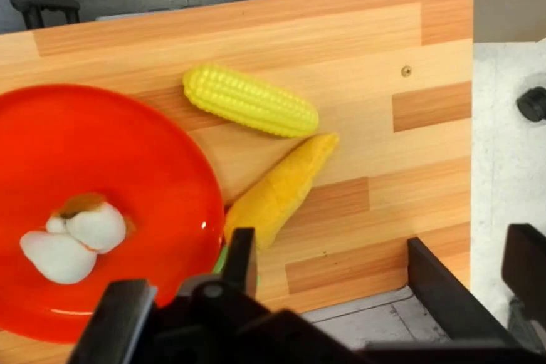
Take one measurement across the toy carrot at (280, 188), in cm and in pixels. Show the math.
Actual span ≈ 3.4 cm
Edge pixels: (263, 175), (301, 204)
Span in the image = √((301 - 263)² + (204 - 175)²) = 48 px
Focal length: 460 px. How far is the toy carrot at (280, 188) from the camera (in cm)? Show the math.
Depth = focal length · actual span / span in the image = 460 · 3.4 / 48 = 32.6 cm
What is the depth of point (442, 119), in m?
0.35
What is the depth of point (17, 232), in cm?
31.0
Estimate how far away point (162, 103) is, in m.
0.30
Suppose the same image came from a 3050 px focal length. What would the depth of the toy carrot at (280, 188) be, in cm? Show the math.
Depth = focal length · actual span / span in the image = 3050 · 3.4 / 48 = 216.0 cm
